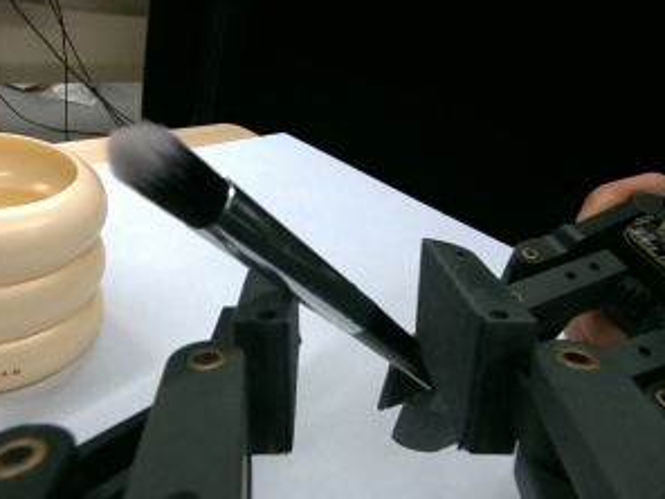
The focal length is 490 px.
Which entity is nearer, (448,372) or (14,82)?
(448,372)

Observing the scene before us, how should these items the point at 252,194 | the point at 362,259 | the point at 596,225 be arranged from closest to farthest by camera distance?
1. the point at 596,225
2. the point at 362,259
3. the point at 252,194

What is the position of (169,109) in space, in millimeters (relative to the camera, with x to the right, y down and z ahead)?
(-490, -422, 1452)

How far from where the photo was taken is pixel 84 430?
0.227 meters

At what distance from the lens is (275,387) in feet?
0.260

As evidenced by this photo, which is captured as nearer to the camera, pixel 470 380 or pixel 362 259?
pixel 470 380

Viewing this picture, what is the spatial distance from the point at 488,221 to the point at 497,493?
83.3 cm

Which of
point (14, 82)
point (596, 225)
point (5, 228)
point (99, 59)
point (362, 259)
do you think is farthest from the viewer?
point (99, 59)

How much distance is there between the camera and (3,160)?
246 millimetres

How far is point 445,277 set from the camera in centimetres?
9.3

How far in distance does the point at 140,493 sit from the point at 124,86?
264.9cm

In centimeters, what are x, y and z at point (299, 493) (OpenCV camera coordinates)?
(-1.5, 11.5, 23.0)

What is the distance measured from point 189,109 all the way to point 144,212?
45.42 inches

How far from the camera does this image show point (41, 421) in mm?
227

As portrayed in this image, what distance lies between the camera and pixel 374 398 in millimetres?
295

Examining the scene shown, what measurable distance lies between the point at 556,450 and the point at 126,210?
0.397 m

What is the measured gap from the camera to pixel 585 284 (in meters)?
0.154

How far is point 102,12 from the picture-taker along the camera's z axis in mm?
1537

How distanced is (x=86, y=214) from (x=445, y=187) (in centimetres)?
91.8

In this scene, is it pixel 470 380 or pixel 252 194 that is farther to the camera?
pixel 252 194

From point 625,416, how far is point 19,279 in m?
0.218

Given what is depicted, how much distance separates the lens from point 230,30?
1.292 m

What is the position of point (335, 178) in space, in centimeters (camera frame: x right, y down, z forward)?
(0.4, -8.2, 56.9)
